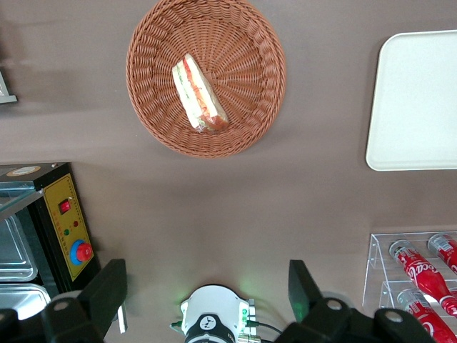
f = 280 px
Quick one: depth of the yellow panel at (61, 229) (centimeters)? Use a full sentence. Measured from the camera, the yellow panel at (61, 229) is 59.1 cm away.
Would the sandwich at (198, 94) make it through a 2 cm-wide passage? No
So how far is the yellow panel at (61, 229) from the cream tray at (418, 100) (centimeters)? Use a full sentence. The estimated distance from the cream tray at (418, 100) to the yellow panel at (61, 229) is 78.1 cm.
